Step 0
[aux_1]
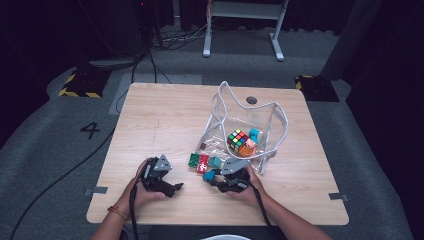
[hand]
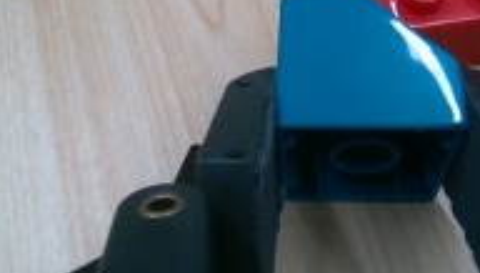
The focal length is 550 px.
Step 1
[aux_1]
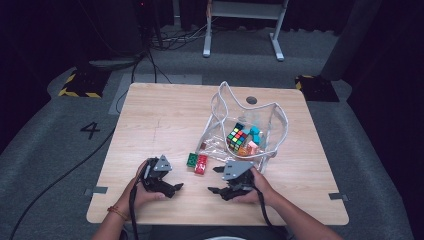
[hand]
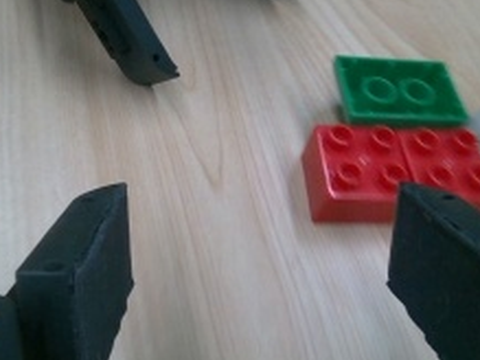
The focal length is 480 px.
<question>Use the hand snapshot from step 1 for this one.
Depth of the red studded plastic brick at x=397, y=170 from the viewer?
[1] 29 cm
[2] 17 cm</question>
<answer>[2] 17 cm</answer>
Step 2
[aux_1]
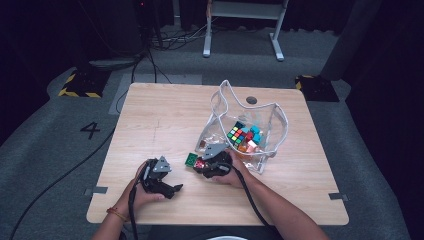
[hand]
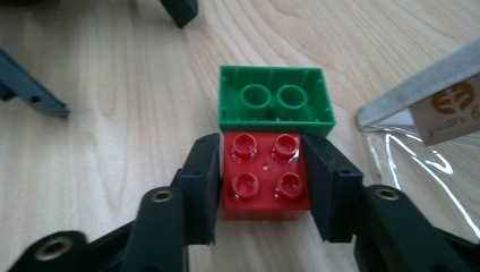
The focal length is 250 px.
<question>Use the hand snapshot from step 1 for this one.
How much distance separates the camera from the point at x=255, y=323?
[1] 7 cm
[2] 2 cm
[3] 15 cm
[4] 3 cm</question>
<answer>[3] 15 cm</answer>
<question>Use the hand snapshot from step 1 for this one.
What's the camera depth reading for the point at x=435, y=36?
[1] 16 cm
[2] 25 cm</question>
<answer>[2] 25 cm</answer>
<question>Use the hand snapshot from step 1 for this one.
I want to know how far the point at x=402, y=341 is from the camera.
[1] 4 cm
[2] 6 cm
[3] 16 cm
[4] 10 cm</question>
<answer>[3] 16 cm</answer>
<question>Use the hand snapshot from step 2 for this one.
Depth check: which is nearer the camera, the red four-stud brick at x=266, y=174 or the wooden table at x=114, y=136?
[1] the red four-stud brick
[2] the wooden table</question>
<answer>[1] the red four-stud brick</answer>
